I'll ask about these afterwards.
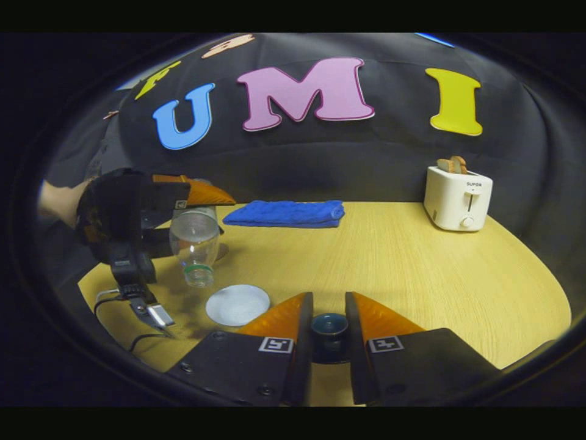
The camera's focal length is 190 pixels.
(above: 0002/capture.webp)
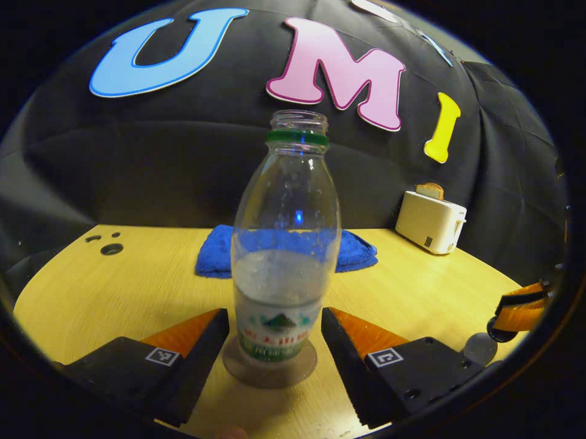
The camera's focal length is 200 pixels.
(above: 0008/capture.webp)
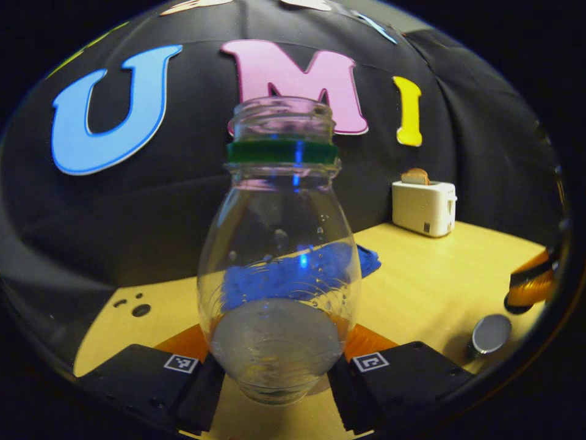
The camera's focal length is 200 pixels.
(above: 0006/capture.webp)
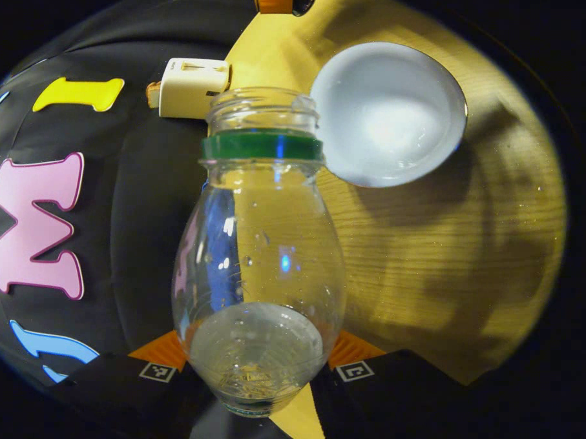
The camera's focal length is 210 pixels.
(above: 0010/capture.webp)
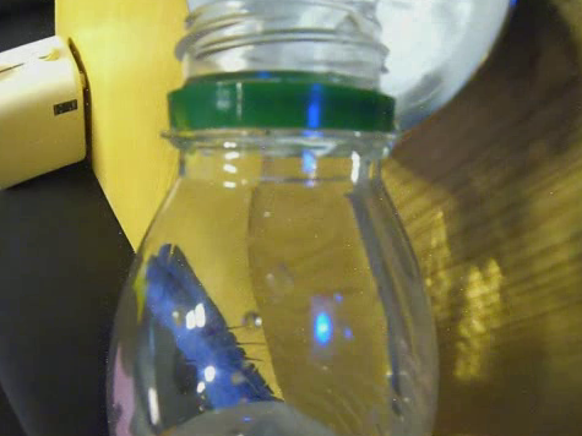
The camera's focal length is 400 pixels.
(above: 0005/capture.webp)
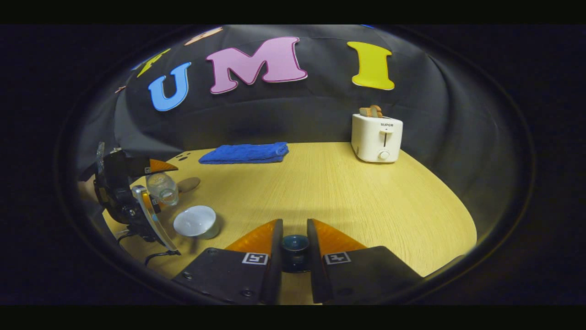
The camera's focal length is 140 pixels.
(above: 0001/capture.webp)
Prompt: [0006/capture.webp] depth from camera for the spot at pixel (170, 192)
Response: The spot at pixel (170, 192) sits about 0.344 m away.

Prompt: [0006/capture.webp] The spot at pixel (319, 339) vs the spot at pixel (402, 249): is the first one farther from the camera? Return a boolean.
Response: False

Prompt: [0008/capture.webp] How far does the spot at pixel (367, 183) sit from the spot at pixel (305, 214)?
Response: Roughly 0.464 m in a straight line.

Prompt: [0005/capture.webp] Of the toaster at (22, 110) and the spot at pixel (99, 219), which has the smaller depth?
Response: The toaster at (22, 110), it seems.

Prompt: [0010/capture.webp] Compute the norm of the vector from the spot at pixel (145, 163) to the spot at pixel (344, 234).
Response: 0.464 m

